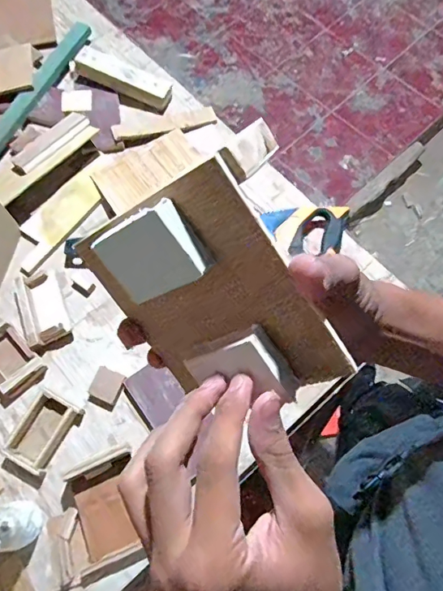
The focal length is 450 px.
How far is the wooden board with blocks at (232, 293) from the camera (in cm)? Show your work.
Endpoints: (155, 193), (292, 401)
Real span ≈ 13.0 cm
Span in pixels = √((292 − 155)² + (401 − 193)²) = 249 px
Depth = focal length × real span / span in pixels = 450 × 13.0 / 249 = 23.5 cm
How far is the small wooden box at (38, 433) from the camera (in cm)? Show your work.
Endpoints: (65, 400), (18, 467)
Real span ≈ 13.3 cm
Span in pixels = √((65 − 18)² + (467 − 400)²) = 82 px
Depth = focal length × real span / span in pixels = 450 × 13.3 / 82 = 73.0 cm
